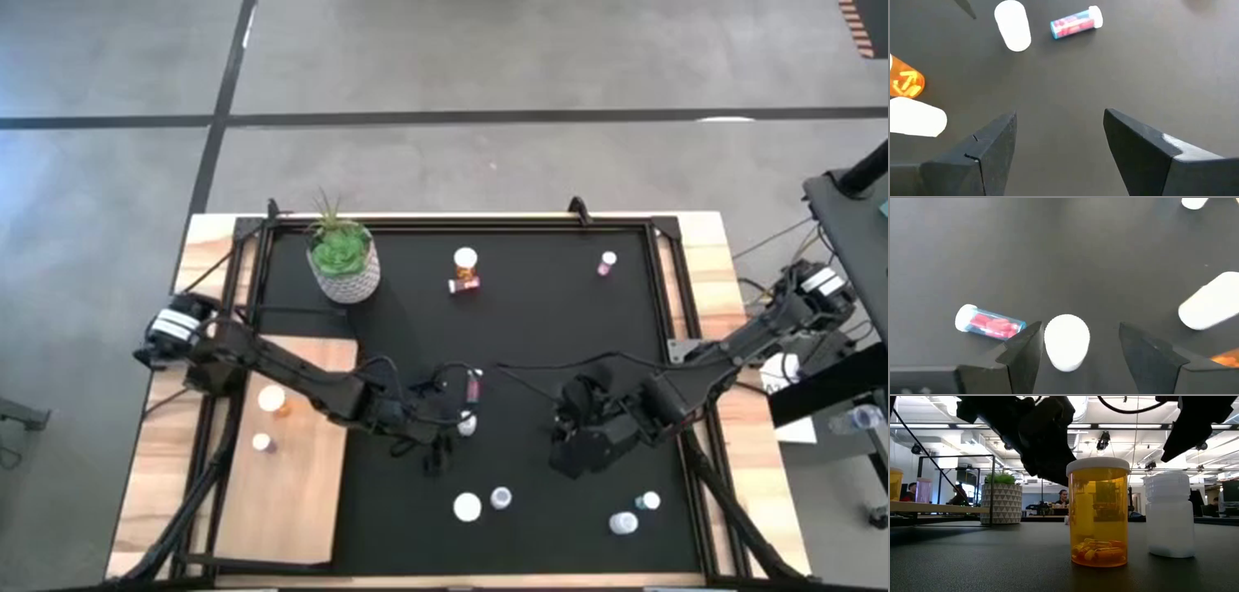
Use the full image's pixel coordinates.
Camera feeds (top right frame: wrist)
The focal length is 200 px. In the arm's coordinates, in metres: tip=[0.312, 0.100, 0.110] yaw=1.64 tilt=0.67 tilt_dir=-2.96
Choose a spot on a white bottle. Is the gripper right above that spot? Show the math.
White bottle: pixel (912, 117)
Spot straight below the gripper: (1065, 135)
Error right in the image: about -0.143 m
Error up in the image: about 0.012 m
Image right, in the arm's axes = (cos(yaw), sin(yaw)) = (cos(1.64), sin(1.64)) = (-0.069, 0.998)
Image up, in the arm's axes = (-sin(yaw), cos(yaw)) = (-0.998, -0.069)
Move = error right * image right + error up * image up = -0.143 * (-0.069, 0.998) + 0.012 * (-0.998, -0.069) = (-0.002, -0.144) m
Goal = tip + move = (0.312, 0.100) + (-0.002, -0.144) = (0.310, -0.044) m
Distance to move = sqrt((-0.002)^2 + (-0.144)^2) = 0.144 m
Lined up (within 0.02 m)? 0.144 >= 0.02, so no
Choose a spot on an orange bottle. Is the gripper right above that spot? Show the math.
Orange bottle: pixel (891, 75)
Spot straight below the gripper: (1065, 135)
Error right in the image: about -0.172 m
Error up in the image: about 0.054 m
Image right, in the arm's axes = (cos(yaw), sin(yaw)) = (cos(1.64), sin(1.64)) = (-0.069, 0.998)
Image up, in the arm's axes = (-sin(yaw), cos(yaw)) = (-0.998, -0.069)
Move = error right * image right + error up * image up = -0.172 * (-0.069, 0.998) + 0.054 * (-0.998, -0.069) = (-0.042, -0.175) m
Goal = tip + move = (0.312, 0.100) + (-0.042, -0.175) = (0.270, -0.075) m
Distance to move = sqrt((-0.042)^2 + (-0.175)^2) = 0.180 m
Lined up (within 0.02 m)? 0.180 >= 0.02, so no
